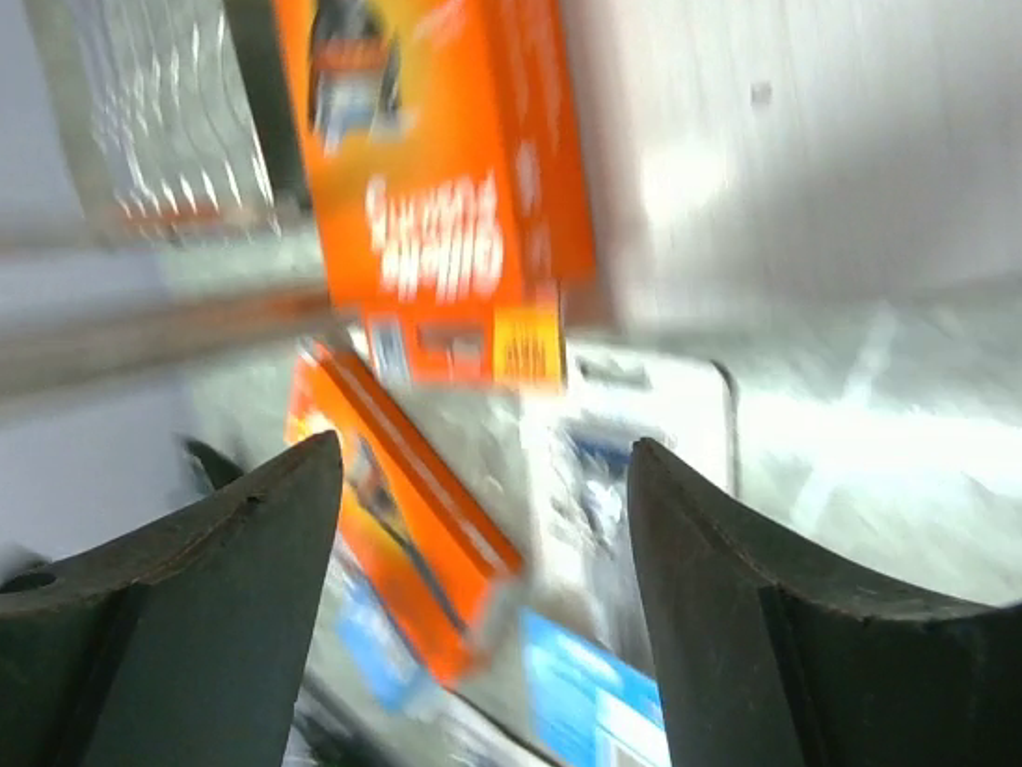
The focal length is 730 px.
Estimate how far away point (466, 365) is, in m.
0.213
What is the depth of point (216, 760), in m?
0.088
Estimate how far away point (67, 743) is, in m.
0.062
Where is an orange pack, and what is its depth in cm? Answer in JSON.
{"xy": [443, 570], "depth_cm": 36.3}
